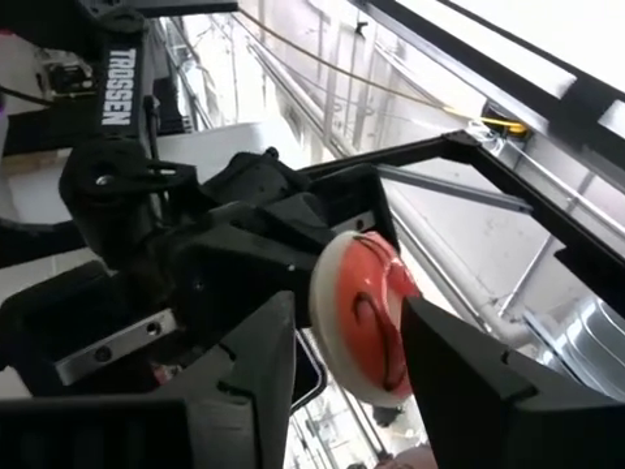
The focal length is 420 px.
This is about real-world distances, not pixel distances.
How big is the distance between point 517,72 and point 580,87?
19.2cm

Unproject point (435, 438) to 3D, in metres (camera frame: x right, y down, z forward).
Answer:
(0.025, 0.041, 0.085)

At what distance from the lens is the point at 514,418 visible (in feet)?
0.191

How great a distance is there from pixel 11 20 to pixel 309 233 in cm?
43.0

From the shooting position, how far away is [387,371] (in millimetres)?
109

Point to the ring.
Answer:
[326,306]

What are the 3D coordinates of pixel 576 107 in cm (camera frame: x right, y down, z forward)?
(62.1, -29.9, 98.2)

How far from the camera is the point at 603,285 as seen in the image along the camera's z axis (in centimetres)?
55.0

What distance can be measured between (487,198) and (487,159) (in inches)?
3.60

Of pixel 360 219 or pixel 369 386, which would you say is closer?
pixel 369 386

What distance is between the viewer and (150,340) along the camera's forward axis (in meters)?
0.169

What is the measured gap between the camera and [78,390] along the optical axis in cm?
15.8

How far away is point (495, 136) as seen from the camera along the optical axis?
1733mm

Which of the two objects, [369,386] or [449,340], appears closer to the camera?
[449,340]

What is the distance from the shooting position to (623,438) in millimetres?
41

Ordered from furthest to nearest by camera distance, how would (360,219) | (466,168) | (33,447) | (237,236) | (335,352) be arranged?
(466,168) → (360,219) → (237,236) → (335,352) → (33,447)

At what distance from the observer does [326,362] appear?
0.359ft

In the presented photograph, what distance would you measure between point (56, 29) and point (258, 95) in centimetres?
386.0
